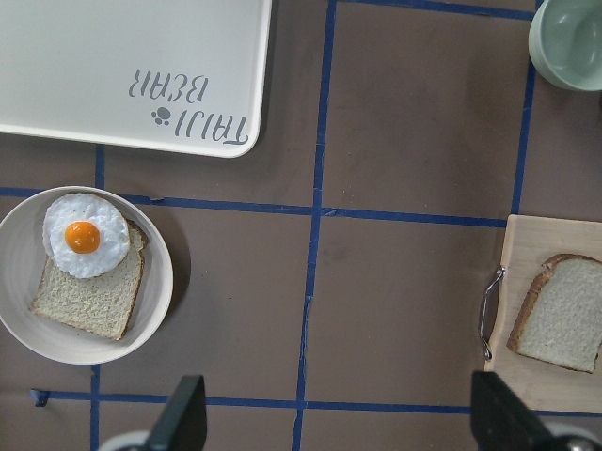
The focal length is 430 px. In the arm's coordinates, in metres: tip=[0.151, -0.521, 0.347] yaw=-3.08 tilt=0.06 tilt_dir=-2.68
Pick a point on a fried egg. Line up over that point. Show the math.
Fried egg: at (85, 229)
Where the gripper would land: (298, 254)
Offset right in the picture: about -0.224 m
Offset up in the picture: about 0.037 m
Picture right, in the arm's axes = (cos(yaw), sin(yaw)) = (cos(-3.08), sin(-3.08)) = (-0.998, -0.062)
Picture up, in the arm's axes = (-sin(yaw), cos(yaw)) = (0.062, -0.998)
Move = offset right * picture right + offset up * picture up = -0.224 * (-0.998, -0.062) + 0.037 * (0.062, -0.998) = (0.226, -0.023) m
New position = tip + move = (0.151, -0.521) + (0.226, -0.023) = (0.377, -0.544) m
Length of the move = sqrt(0.226^2 + (-0.023)^2) = 0.227 m
Lined up to begin with (within 0.02 m)? 0.227 >= 0.02, so no
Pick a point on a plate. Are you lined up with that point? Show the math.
Plate: at (63, 343)
Where the gripper would land: (298, 254)
Offset right in the picture: about -0.267 m
Offset up in the picture: about -0.093 m
Picture right, in the arm's axes = (cos(yaw), sin(yaw)) = (cos(-3.08), sin(-3.08)) = (-0.998, -0.062)
Picture up, in the arm's axes = (-sin(yaw), cos(yaw)) = (0.062, -0.998)
Move = offset right * picture right + offset up * picture up = -0.267 * (-0.998, -0.062) + (-0.093) * (0.062, -0.998) = (0.261, 0.109) m
New position = tip + move = (0.151, -0.521) + (0.261, 0.109) = (0.412, -0.412) m
Length of the move = sqrt(0.261^2 + 0.109^2) = 0.283 m
Lined up (within 0.02 m)? 0.283 >= 0.02, so no
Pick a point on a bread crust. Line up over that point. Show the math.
Bread crust: at (513, 343)
Where the gripper would land: (298, 254)
Offset right in the picture: about 0.252 m
Offset up in the picture: about -0.110 m
Picture right, in the arm's axes = (cos(yaw), sin(yaw)) = (cos(-3.08), sin(-3.08)) = (-0.998, -0.062)
Picture up, in the arm's axes = (-sin(yaw), cos(yaw)) = (0.062, -0.998)
Move = offset right * picture right + offset up * picture up = 0.252 * (-0.998, -0.062) + (-0.110) * (0.062, -0.998) = (-0.258, 0.094) m
New position = tip + move = (0.151, -0.521) + (-0.258, 0.094) = (-0.107, -0.427) m
Length of the move = sqrt((-0.258)^2 + 0.094^2) = 0.275 m
Lined up to begin with (within 0.02 m)? 0.275 >= 0.02, so no
